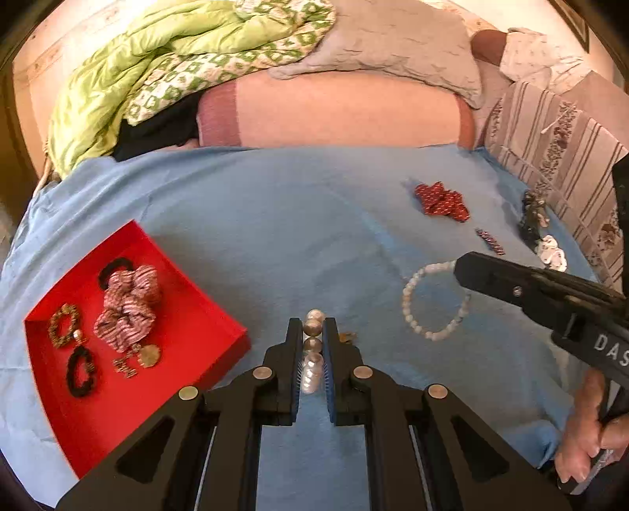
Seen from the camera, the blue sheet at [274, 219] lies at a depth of 12.8 inches.
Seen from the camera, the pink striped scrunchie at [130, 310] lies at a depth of 7.2 inches.
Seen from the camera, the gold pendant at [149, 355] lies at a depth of 7.2 inches.
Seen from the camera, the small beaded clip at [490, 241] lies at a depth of 12.7 inches.
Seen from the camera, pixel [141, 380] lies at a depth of 6.5 inches.
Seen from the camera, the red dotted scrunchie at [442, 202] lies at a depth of 13.3 inches.
